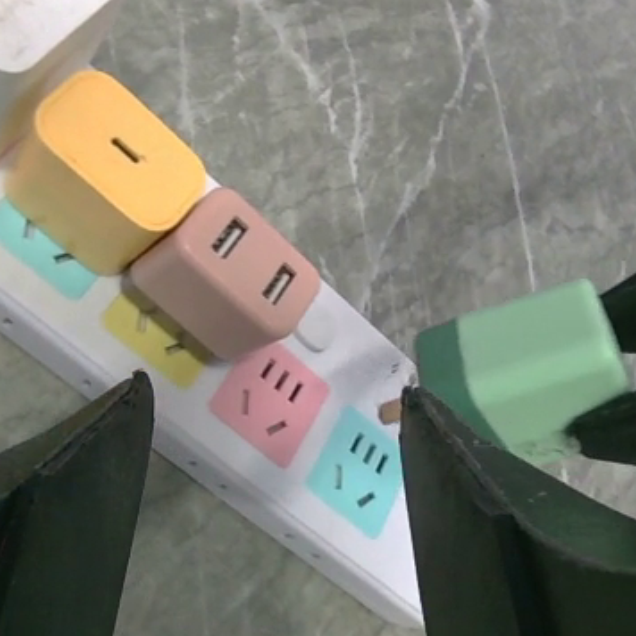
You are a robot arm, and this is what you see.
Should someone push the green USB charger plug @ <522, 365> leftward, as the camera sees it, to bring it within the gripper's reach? Yes
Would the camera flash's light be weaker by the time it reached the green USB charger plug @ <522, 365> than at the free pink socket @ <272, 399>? No
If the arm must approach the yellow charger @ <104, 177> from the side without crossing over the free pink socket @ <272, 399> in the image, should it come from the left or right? Left
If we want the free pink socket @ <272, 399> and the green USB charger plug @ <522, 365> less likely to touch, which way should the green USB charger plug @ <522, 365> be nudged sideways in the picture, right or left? Right
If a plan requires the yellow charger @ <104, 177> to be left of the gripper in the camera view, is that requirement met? Yes
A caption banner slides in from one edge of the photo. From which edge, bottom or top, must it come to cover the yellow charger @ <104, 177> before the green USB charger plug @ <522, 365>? Top
